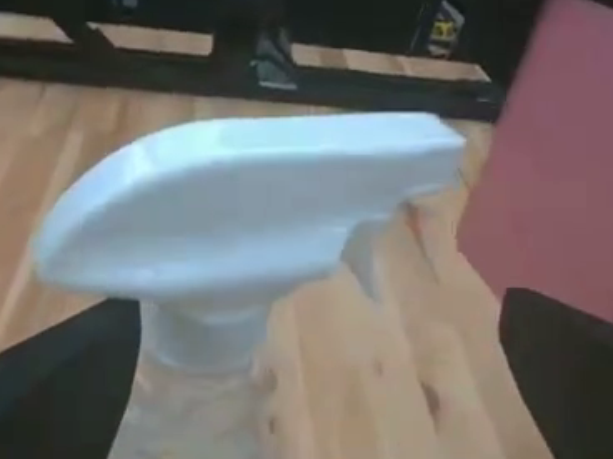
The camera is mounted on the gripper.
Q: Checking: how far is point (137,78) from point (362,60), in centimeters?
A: around 34.8 centimeters
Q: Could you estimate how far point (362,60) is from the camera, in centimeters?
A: around 82.6 centimeters
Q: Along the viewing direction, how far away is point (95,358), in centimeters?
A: around 8.2 centimeters
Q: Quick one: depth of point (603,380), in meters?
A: around 0.082 meters
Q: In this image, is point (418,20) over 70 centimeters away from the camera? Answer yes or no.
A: yes
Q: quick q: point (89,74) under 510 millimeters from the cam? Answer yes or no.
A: no
